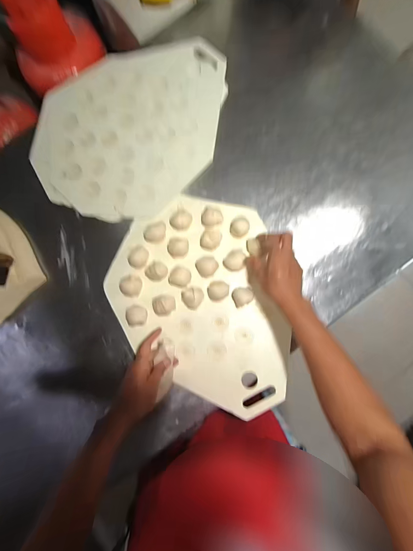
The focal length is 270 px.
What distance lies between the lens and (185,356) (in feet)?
2.039

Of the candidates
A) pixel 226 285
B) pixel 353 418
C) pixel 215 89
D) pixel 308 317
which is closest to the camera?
pixel 353 418

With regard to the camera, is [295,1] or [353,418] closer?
[353,418]

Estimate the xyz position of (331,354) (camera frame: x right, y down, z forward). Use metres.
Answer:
(0.198, 0.125, 0.431)

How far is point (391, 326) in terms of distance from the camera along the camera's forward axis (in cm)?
136.6

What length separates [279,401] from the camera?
1.937 ft

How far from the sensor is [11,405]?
64.7cm

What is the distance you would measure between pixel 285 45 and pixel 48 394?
1057 mm

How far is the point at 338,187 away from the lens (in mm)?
638

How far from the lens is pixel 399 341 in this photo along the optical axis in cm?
135.7

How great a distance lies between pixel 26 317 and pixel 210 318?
0.455 m

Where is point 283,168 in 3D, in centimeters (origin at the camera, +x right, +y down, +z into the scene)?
(18.4, -25.6, 65.3)

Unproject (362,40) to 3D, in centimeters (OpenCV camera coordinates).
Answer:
(38.4, -57.7, 66.7)

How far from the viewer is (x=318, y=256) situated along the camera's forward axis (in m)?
0.627

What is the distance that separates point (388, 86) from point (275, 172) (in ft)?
1.104

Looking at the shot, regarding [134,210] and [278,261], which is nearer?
[278,261]

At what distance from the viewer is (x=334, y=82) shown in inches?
26.21

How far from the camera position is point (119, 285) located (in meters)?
0.624

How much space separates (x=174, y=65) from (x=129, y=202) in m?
0.375

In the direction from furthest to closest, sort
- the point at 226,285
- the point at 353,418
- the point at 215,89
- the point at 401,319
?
the point at 401,319, the point at 215,89, the point at 226,285, the point at 353,418

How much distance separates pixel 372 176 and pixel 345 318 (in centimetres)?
101.3

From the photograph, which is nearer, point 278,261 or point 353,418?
point 353,418

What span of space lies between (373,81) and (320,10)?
0.242 m
